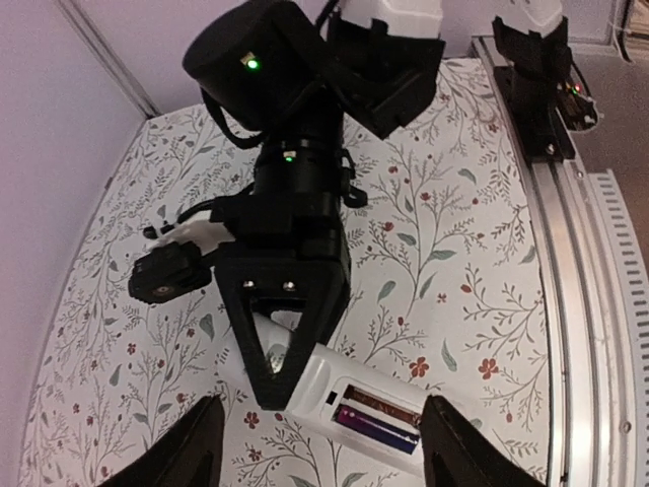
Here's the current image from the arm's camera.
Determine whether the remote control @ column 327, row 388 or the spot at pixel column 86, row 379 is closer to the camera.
the remote control @ column 327, row 388
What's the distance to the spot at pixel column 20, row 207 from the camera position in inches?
17.6 inches
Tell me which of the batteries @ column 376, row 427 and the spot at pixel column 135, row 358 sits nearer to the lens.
the batteries @ column 376, row 427
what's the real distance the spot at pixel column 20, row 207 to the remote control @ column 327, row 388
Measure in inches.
24.3 inches
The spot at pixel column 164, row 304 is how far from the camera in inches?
16.0 inches
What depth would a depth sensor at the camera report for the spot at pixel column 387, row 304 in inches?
12.9 inches
